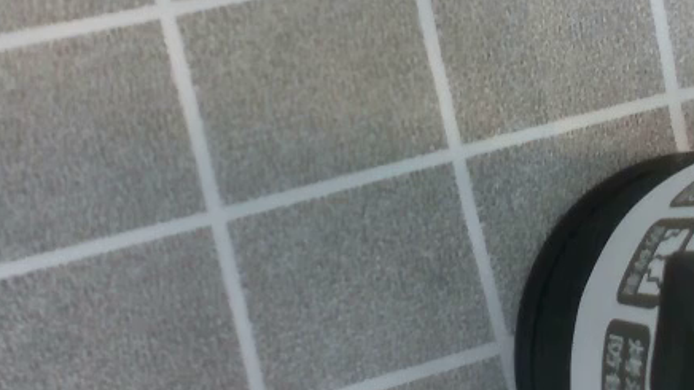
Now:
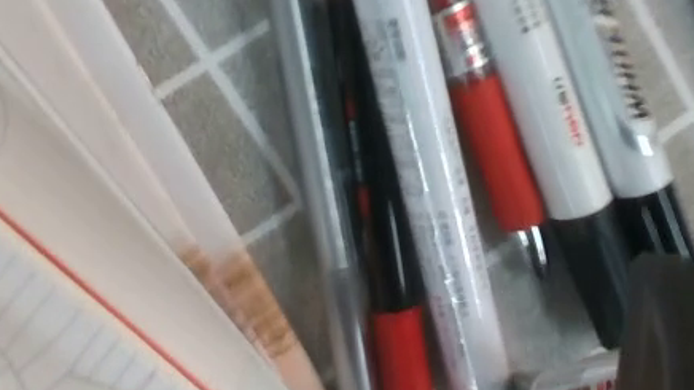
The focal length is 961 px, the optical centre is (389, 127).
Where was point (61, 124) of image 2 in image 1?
out of view
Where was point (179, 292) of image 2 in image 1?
out of view
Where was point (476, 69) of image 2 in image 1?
out of view
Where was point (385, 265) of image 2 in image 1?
out of view
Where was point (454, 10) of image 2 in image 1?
out of view
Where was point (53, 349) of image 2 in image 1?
out of view
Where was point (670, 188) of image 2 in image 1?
out of view
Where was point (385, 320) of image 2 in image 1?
out of view
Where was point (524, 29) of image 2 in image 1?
out of view
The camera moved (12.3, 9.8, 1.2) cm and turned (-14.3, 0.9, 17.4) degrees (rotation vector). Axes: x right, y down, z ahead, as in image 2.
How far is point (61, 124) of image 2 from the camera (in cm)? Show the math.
Match in image 1: out of view, so can't triangulate
Depth ≈ 19.5 cm
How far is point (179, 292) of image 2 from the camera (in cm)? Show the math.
Match in image 1: out of view, so can't triangulate
Depth ≈ 19.8 cm
